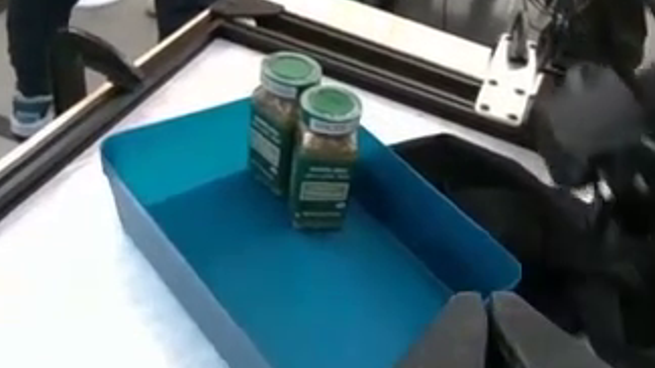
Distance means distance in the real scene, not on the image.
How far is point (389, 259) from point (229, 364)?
5.95 inches

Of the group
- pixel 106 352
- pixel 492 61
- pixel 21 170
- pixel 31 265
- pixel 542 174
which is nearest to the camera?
pixel 106 352

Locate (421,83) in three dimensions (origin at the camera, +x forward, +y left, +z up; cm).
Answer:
(69.2, -10.1, 10.6)

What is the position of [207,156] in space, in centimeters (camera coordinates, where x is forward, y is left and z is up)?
(53.9, 9.2, 2.1)

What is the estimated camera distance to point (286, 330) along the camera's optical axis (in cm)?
45.4

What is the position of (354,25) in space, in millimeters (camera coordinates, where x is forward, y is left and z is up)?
(782, -35, 186)

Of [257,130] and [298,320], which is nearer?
[298,320]

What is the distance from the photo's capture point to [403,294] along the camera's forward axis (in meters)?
0.488

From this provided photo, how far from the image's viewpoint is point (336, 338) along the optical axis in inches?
17.80

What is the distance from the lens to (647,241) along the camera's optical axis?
13.24 inches

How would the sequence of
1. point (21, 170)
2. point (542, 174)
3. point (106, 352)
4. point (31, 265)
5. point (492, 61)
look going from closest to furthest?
point (106, 352) → point (31, 265) → point (21, 170) → point (542, 174) → point (492, 61)

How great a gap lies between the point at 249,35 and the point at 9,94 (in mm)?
1532

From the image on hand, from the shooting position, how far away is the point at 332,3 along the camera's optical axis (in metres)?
0.817

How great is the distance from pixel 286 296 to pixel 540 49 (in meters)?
0.475

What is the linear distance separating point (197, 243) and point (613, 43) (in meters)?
0.375

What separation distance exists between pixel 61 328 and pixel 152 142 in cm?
14.2

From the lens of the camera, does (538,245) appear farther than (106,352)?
Yes

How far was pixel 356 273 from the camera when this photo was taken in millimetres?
499

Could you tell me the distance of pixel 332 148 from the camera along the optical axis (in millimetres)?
474

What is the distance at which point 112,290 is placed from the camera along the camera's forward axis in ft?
1.522

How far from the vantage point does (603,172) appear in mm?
309

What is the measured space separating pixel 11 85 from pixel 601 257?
1992 mm

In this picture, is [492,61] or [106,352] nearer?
[106,352]
